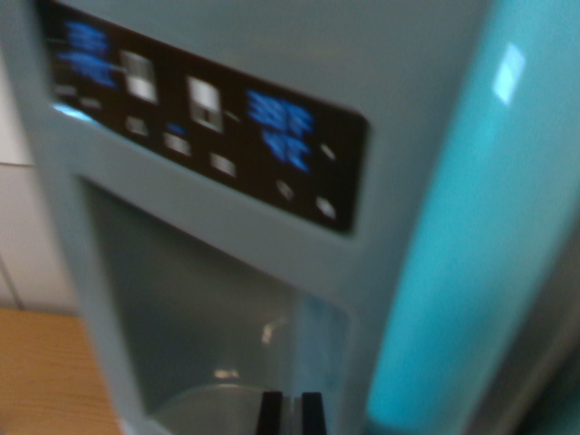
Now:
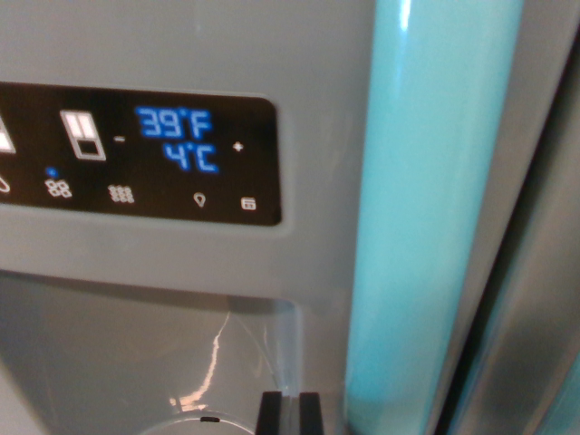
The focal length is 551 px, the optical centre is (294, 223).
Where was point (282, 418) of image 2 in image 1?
on the gripper
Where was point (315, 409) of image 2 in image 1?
on the gripper
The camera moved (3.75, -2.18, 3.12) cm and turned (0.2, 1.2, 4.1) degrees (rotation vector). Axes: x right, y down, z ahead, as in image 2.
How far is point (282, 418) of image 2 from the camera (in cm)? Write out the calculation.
In image 1: it moves with the camera, so can't triangulate
Depth ≈ 12.6 cm
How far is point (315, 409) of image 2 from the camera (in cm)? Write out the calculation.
In image 1: it moves with the camera, so can't triangulate
Depth ≈ 13.0 cm
